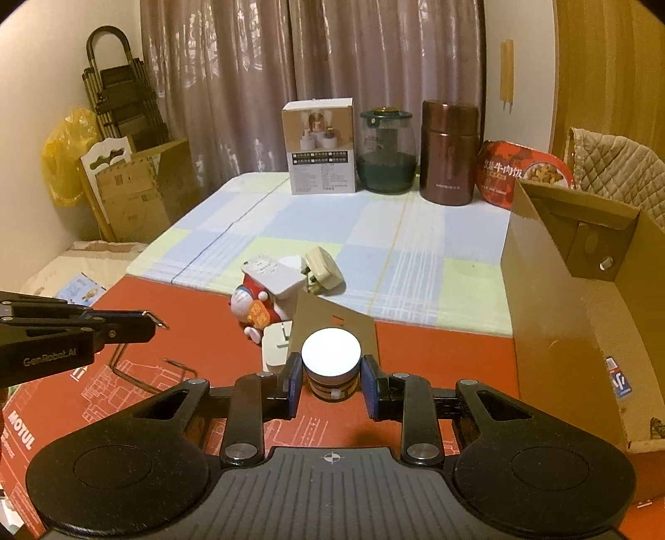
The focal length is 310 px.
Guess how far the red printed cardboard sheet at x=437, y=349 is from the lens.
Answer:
0.298 meters
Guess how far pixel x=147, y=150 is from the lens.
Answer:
1.122 meters
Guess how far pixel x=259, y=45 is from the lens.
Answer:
1.174 meters
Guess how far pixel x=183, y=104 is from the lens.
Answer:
1.454 meters
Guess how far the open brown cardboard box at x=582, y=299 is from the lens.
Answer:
0.144 meters
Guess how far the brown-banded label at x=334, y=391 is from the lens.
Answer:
0.138 meters
